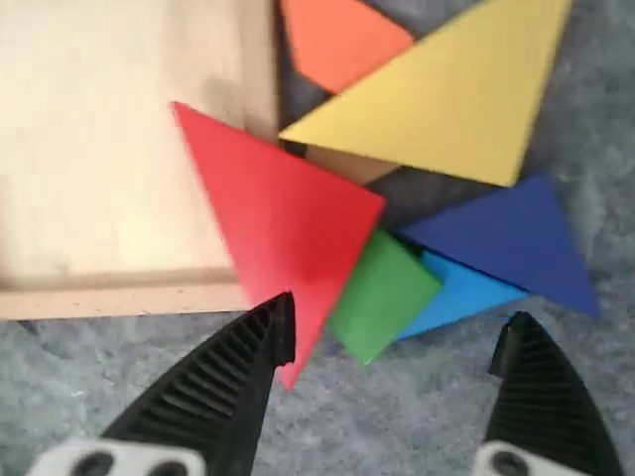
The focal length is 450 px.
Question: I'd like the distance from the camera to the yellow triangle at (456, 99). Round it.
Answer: 5 inches

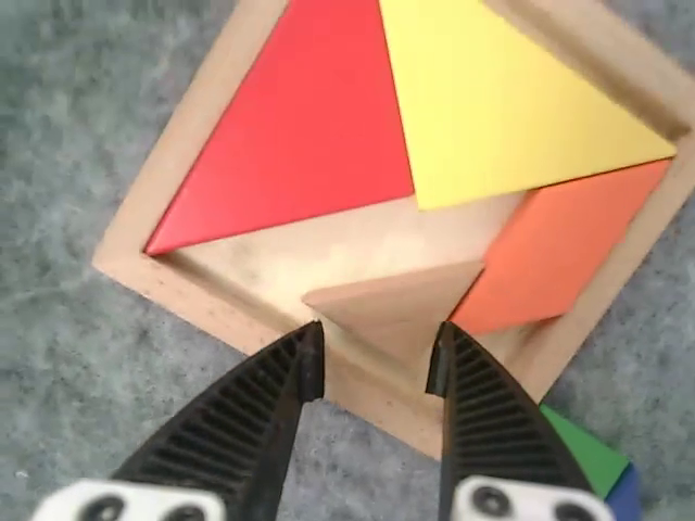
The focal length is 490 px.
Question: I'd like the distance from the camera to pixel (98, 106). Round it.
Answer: 5 inches

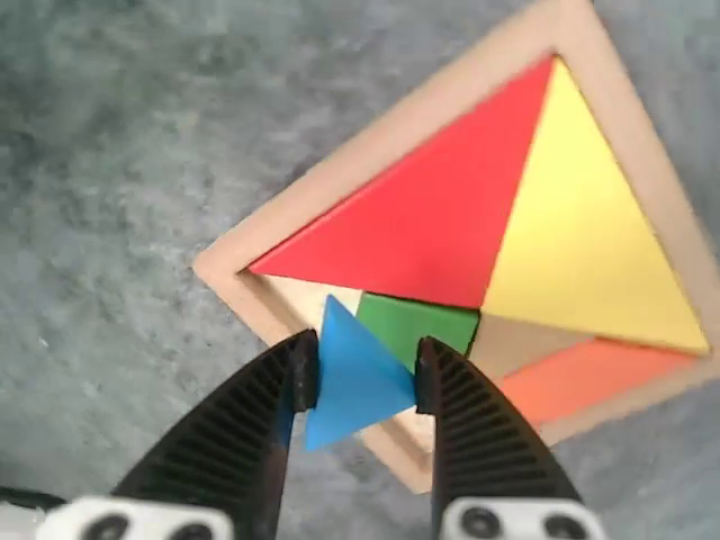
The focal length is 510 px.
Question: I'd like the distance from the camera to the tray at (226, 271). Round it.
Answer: 6 inches

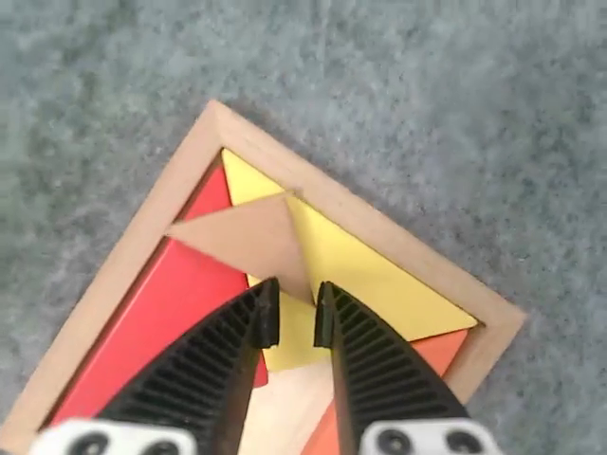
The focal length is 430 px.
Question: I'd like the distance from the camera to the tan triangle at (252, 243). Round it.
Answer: 5 inches

